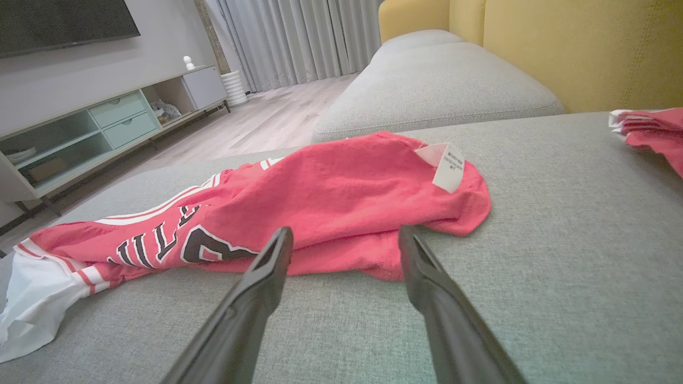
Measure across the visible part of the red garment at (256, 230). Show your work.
Physical size: about 38.7 cm
Endpoints: (62, 266), (486, 188)
Size in the image = sqrt((486 - 62)^2 + (266 - 188)^2) = 431 px
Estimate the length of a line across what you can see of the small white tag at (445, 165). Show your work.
Physical size: about 4.0 cm
Endpoints: (433, 144), (457, 186)
Size in the image = sqrt((457 - 433)^2 + (186 - 144)^2) = 48 px
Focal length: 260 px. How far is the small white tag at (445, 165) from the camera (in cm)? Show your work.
Depth = focal length * physical size / size in the image = 260 * 4.0 / 48 = 21.7 cm
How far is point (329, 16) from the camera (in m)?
3.121
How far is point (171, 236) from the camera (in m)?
0.216
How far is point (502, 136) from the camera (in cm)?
30.9
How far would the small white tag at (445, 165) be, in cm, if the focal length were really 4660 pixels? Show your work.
Depth = focal length * physical size / size in the image = 4660 * 4.0 / 48 = 388.3 cm
